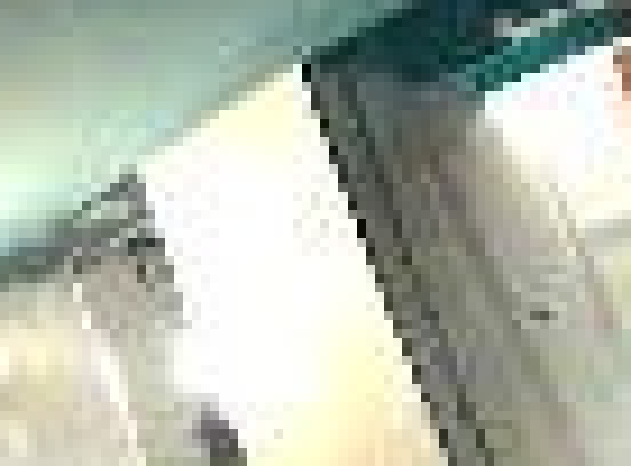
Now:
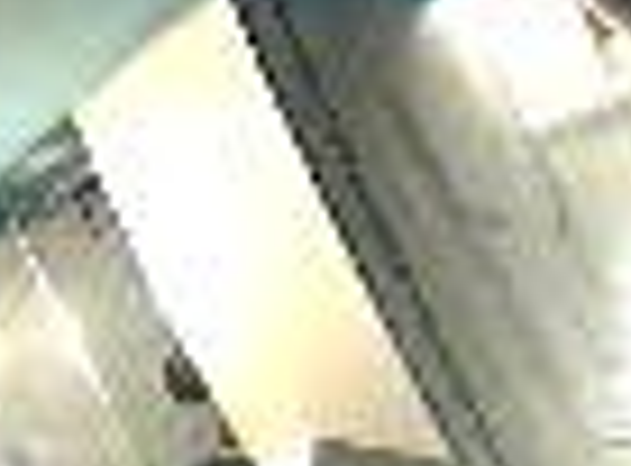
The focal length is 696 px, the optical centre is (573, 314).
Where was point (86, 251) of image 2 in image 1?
[138, 305]
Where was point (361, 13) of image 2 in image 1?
[427, 101]
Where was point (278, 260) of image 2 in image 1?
[326, 332]
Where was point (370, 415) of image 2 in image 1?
out of view
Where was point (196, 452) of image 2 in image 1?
out of view
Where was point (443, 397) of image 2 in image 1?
out of view
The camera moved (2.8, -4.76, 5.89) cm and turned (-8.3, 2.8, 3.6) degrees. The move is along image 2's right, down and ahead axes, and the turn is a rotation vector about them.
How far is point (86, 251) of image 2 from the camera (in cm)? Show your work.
In image 1: (138, 305)
Lens distortion: too large to triangulate
Depth by eye ≈ 486.2 cm
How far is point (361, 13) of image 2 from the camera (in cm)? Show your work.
In image 1: (427, 101)
Lens distortion: too large to triangulate
Depth by eye ≈ 415.2 cm
